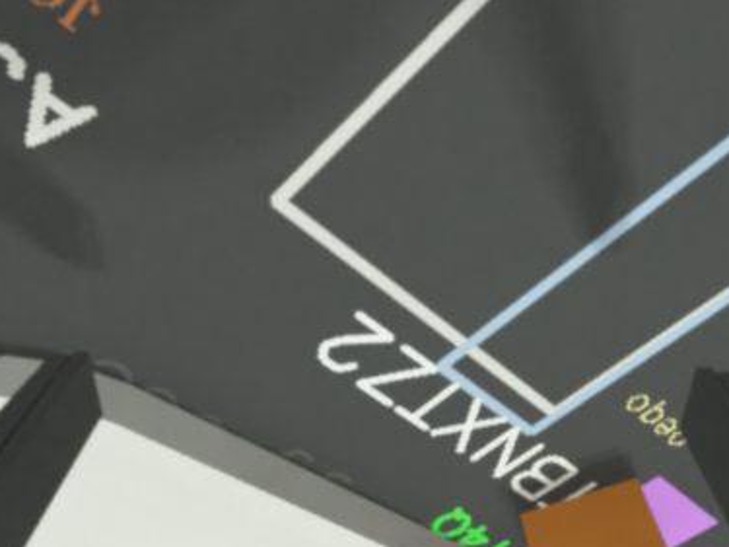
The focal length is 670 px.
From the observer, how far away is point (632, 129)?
0.106 m

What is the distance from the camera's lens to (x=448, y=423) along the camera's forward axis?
0.473ft

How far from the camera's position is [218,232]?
4.57 inches

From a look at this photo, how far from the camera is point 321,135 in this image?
0.348 feet

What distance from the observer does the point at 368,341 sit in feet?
0.429

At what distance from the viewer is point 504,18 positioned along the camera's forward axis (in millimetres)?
96

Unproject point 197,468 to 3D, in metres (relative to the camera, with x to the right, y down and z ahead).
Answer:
(-0.033, 0.038, 0.135)

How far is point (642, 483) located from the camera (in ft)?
0.516

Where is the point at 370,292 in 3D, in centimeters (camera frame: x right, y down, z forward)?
(0.1, 0.4, 12.4)

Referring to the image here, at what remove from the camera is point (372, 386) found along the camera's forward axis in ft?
0.451

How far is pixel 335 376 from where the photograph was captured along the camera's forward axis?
0.445ft
